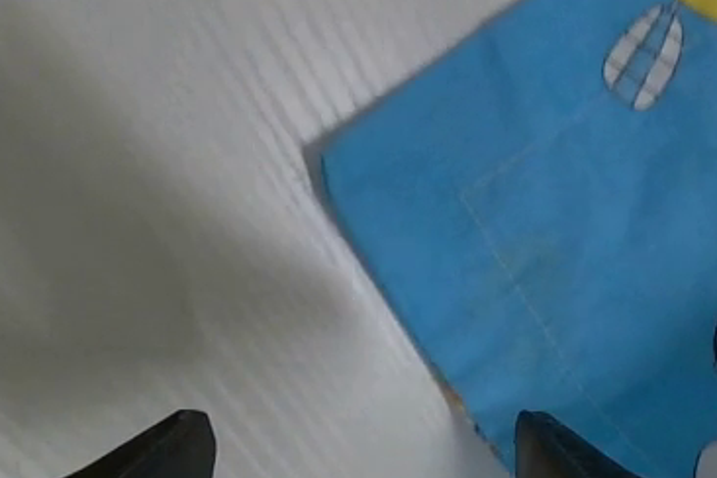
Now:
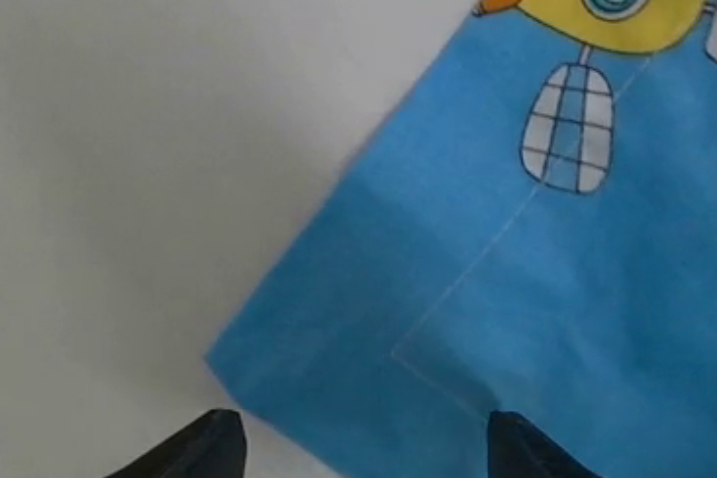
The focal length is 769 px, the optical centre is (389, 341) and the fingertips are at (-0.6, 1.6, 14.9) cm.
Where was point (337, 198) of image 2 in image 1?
[468, 45]
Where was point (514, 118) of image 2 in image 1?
[611, 32]
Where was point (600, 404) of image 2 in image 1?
[594, 274]
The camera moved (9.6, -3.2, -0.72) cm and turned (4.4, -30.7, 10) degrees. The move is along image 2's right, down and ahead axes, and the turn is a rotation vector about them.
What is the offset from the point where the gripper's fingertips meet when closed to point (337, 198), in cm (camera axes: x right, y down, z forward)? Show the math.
Match in image 1: (468, 45)
Lens distortion: small
Without the rotation = (468, 45) rotated by (-4.4, 30.7, -10) degrees = (881, 7)
Parallax in x = 881 − 337 = 544 px
Pixels from centre = 881 − 389 = 492 px
Depth = (focal length × move right − pixels from centre × move ahead) / parallax = (769 × 9.6 − 492 × (-0.72)) / 544 = (7382.4 − (-354.24)) / 544 = 7736.64 / 544 = 14.2 cm
Right of the camera = (x − centre x) × depth / focal length = (337 − 389) × 14.2 / 769 = -1.0 cm
Down from the camera = (y − centre y) × depth / focal length = (198 − 341) × 14.2 / 769 = -2.6 cm
From the fingertips = (right, down, depth) − fingertips = (-1.0, -2.6, 14.2) − (-0.6, 1.6, 14.9) = (-0.4, -4.2, -0.7) cm
Between the fingers? no
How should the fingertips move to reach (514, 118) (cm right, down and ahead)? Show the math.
Match in image 1: (611, 32)
Lens distortion: small
Without the rotation = (611, 32) rotated by (-4.4, 30.7, -10) degrees = (1097, -85)
Parallax in x = 1097 − 514 = 583 px
Pixels from centre = 1097 − 389 = 708 px
Depth = (focal length × move right − pixels from centre × move ahead) / parallax = (769 × 9.6 − 708 × (-0.72)) / 583 = (7382.4 − (-509.76)) / 583 = 7892.16 / 583 = 13.5 cm
Right of the camera = (x − centre x) × depth / focal length = (514 − 389) × 13.5 / 769 = 2.2 cm
Down from the camera = (y − centre y) × depth / focal length = (118 − 341) × 13.5 / 769 = -3.9 cm
From the fingertips = (right, down, depth) − fingertips = (2.2, -3.9, 13.5) − (-0.6, 1.6, 14.9) = (2.8, -5.5, -1.4) cm
Between the fingers? no
